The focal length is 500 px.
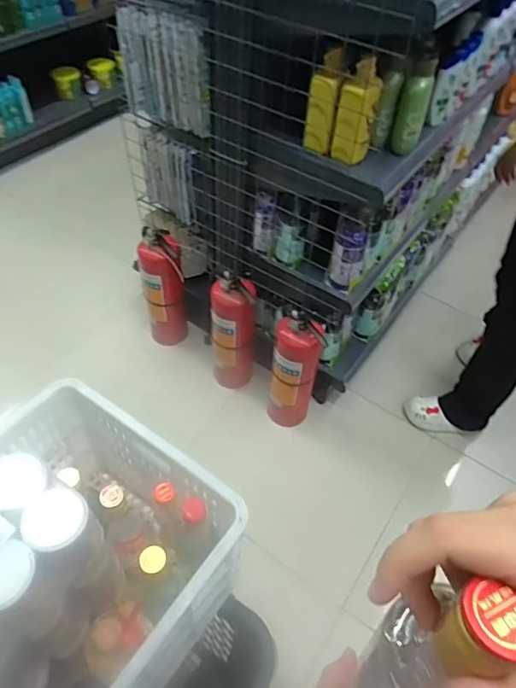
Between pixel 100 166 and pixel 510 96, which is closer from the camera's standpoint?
pixel 510 96

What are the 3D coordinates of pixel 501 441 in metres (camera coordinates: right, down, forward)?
(0.733, 0.294, 1.490)

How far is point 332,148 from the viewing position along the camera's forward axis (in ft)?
3.524

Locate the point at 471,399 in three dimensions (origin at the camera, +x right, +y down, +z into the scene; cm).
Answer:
(64.5, 16.9, 149.9)

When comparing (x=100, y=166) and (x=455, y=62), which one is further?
(x=100, y=166)

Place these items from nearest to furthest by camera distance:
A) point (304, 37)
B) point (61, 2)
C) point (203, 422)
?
point (304, 37)
point (203, 422)
point (61, 2)

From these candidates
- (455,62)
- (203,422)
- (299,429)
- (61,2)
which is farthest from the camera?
(61,2)

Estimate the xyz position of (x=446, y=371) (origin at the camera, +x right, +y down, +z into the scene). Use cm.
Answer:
(67.9, 10.0, 178.7)

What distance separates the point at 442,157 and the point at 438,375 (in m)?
0.756

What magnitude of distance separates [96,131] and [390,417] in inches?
77.34

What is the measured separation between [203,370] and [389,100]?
40.33 inches

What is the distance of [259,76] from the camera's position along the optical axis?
40.42 inches

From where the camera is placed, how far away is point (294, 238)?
1.277m

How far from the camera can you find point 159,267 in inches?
59.72

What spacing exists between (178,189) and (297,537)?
113.1cm

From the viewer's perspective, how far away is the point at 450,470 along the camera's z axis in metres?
1.524

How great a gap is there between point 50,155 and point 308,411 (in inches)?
73.23

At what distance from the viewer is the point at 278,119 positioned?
106.7 centimetres

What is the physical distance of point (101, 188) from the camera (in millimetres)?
2553

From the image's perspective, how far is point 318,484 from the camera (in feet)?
5.110

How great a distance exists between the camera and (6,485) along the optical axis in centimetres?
51.4

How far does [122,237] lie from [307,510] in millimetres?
1778
